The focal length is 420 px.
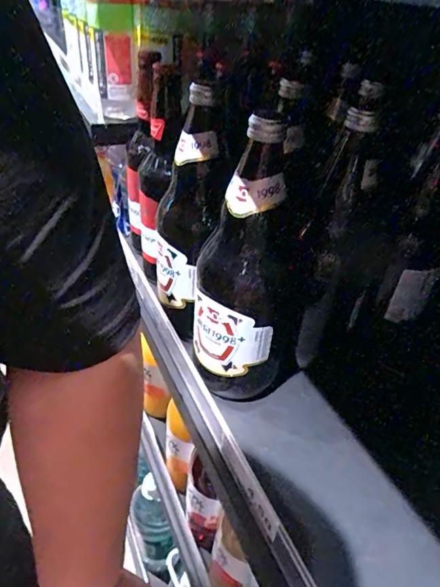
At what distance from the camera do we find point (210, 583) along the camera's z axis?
594 mm

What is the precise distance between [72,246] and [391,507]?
0.327 m

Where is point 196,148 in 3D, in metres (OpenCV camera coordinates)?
(-0.021, -0.132, 0.386)

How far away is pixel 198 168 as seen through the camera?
40.5cm

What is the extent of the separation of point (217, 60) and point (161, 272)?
0.262 meters

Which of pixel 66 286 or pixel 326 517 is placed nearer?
pixel 66 286

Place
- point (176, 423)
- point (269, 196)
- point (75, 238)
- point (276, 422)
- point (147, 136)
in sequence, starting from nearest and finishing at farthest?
point (75, 238)
point (269, 196)
point (276, 422)
point (147, 136)
point (176, 423)

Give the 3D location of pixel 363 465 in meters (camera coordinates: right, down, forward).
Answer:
(0.130, 0.156, 0.384)

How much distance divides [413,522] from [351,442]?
0.080 meters

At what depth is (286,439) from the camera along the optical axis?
15.82 inches

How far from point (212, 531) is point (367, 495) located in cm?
35.5

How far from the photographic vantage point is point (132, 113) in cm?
60.2

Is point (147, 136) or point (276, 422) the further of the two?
point (147, 136)

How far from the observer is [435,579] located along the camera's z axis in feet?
1.035

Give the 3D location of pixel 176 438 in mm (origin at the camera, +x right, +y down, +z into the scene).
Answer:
(-64, 215, 628)

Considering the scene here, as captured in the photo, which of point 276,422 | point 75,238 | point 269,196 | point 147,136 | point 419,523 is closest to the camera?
point 75,238

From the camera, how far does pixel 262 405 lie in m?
0.434

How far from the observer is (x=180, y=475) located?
2.254 ft

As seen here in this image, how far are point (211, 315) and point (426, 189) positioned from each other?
0.713 ft

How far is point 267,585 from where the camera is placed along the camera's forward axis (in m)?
0.319

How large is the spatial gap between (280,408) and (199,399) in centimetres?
8.5

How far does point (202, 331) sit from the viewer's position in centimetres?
39.4

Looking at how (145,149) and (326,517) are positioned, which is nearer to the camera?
(326,517)
